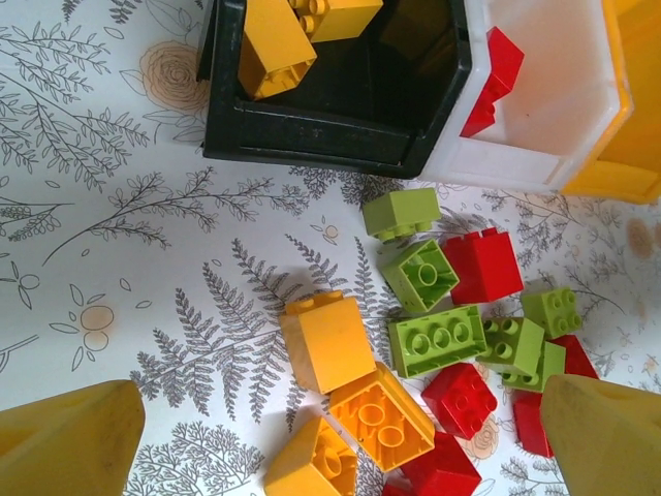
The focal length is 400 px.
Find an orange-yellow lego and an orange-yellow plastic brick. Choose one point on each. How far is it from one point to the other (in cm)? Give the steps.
Orange-yellow lego: pixel (317, 464), depth ≈ 18.8 cm
Orange-yellow plastic brick: pixel (373, 407), depth ≈ 20.5 cm
Difference in the image plane ≈ 3.4 cm
Depth difference = 20.5 − 18.8 = 1.7 cm
Straight-line distance = √(difference in the image plane² + depth difference²) = √(3.4² + 1.7²) = 3.8 cm
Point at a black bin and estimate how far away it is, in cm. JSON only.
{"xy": [370, 107], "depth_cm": 25.7}
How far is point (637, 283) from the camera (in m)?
0.358
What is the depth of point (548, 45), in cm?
28.0
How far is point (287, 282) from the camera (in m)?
0.219
